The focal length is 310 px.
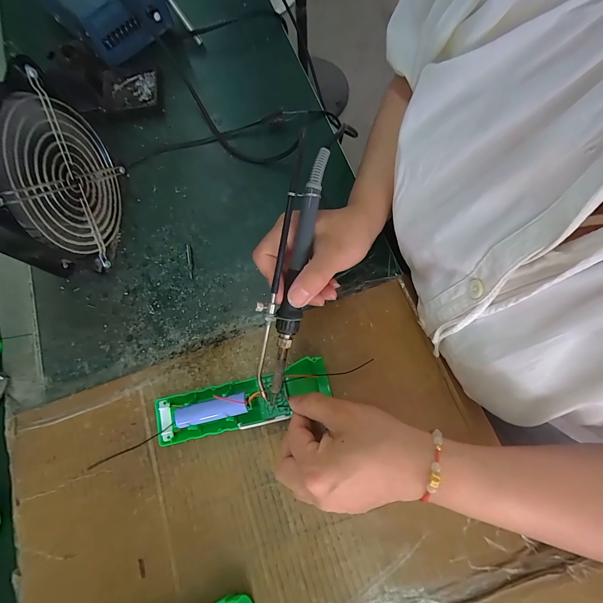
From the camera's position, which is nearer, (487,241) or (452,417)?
(487,241)

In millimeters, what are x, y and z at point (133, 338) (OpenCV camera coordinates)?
(-174, 38, 325)

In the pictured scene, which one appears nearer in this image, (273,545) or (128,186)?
(273,545)

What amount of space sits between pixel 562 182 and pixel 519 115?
0.142 feet

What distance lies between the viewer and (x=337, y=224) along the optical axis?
25.6cm

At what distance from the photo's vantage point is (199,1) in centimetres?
39.9

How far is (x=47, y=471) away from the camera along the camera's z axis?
0.931 feet

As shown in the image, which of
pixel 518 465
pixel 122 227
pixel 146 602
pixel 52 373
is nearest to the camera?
pixel 518 465

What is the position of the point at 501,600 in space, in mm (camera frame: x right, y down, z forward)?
(150, 225, 235)

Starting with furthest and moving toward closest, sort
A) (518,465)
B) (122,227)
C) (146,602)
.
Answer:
(122,227) > (146,602) > (518,465)

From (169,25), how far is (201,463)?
468 mm

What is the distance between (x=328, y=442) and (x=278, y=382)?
6.7cm

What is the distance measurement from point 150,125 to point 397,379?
40.6 centimetres

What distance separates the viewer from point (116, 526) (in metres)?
0.27

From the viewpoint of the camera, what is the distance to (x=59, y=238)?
10.63 inches

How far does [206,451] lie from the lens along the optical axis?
0.947ft

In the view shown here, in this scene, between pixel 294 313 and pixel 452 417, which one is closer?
pixel 294 313

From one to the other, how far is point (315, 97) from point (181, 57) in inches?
10.01

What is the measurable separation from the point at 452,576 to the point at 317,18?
1.16 meters

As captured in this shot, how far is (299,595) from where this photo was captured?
25.5 cm

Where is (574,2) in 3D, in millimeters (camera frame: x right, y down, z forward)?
(122, -133, 140)

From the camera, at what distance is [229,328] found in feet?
1.07

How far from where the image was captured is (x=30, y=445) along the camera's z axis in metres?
0.29
